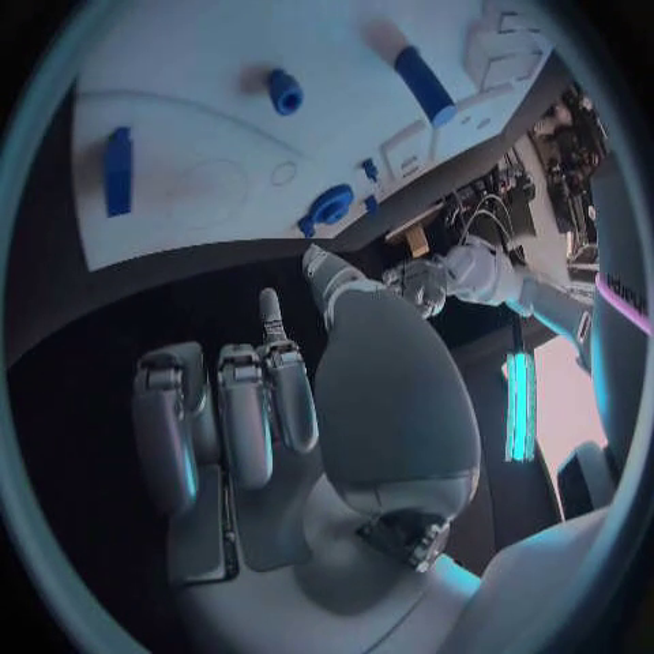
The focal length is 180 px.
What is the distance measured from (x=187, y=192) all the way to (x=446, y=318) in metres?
2.928

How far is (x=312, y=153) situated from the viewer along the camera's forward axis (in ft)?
0.421

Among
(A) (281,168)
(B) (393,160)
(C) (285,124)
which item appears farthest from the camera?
(B) (393,160)

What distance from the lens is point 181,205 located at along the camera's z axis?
0.098 meters

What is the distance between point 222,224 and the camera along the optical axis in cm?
15.1

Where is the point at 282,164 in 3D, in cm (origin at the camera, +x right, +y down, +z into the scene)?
(-3.1, -10.5, 12.5)

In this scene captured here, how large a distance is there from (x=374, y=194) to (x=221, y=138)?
0.259 m

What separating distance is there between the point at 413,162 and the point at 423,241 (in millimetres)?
1925

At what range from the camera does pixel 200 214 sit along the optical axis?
0.120m

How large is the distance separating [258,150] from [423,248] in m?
2.122

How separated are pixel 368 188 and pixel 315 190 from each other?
0.343 feet

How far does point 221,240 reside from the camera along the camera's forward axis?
0.173 m

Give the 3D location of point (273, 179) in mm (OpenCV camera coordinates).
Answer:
(-41, -101, 136)

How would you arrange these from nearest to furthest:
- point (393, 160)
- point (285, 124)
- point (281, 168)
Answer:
point (285, 124) → point (281, 168) → point (393, 160)

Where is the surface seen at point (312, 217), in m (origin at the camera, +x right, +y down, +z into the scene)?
(-0.011, -0.113, 0.223)

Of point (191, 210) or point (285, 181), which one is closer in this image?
point (191, 210)

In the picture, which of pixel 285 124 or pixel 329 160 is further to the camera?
pixel 329 160

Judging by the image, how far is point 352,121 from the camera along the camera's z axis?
107mm

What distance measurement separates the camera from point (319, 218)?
0.228 meters

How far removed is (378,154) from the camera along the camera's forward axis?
0.165 meters

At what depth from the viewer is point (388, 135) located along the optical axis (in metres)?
0.136
